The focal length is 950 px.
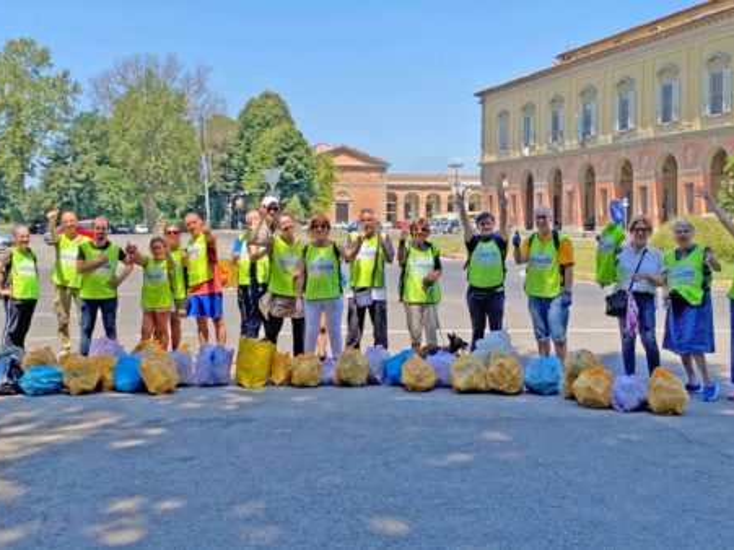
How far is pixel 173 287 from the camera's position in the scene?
35.7 ft

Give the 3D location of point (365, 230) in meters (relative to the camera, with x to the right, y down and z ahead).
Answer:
(-0.02, -0.50, 10.49)

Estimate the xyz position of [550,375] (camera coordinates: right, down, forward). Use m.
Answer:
(1.75, 0.95, 9.08)

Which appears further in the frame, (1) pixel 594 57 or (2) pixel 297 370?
(1) pixel 594 57

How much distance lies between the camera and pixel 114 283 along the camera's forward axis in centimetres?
1066

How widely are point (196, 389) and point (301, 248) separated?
1.91 m

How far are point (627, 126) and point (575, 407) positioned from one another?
5186 centimetres

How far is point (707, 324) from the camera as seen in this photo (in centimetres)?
878

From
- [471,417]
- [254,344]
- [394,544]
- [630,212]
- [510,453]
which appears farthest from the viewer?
[630,212]

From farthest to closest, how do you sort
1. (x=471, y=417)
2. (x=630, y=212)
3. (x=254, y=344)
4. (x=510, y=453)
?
(x=630, y=212), (x=254, y=344), (x=471, y=417), (x=510, y=453)

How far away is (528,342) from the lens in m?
13.1

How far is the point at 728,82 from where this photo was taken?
159ft

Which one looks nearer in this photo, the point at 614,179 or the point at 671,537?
the point at 671,537

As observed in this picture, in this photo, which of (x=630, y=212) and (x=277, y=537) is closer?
(x=277, y=537)

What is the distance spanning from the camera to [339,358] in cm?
950

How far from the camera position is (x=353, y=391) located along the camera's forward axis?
365 inches

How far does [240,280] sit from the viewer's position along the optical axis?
440 inches

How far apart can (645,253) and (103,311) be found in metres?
5.88

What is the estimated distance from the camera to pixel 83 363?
29.6 ft

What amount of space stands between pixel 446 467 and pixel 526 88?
2565 inches

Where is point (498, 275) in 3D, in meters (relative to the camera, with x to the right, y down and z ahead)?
(1.40, 0.01, 10.11)

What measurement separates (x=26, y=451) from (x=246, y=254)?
4.69 meters

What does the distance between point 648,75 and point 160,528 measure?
54587mm
